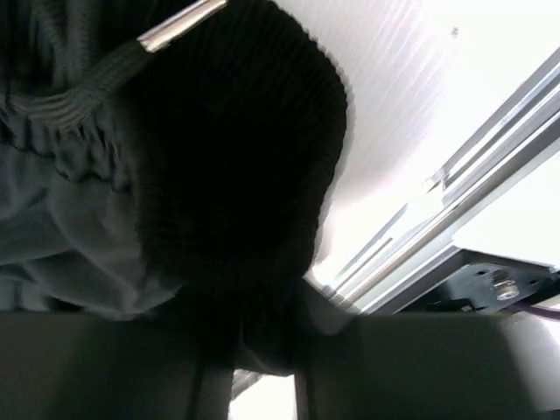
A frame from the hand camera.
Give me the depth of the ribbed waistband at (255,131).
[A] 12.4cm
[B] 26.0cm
A

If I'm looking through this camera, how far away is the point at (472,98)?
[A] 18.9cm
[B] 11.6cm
B

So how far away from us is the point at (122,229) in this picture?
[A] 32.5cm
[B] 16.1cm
B

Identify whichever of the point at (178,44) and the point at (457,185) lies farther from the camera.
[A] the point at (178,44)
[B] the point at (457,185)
B

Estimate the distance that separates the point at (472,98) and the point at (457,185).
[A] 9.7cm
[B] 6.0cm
B

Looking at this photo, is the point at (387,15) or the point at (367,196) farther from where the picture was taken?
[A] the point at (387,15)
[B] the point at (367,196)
B

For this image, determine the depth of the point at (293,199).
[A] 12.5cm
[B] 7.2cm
A

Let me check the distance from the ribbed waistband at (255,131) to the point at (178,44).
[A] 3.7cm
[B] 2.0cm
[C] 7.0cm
A

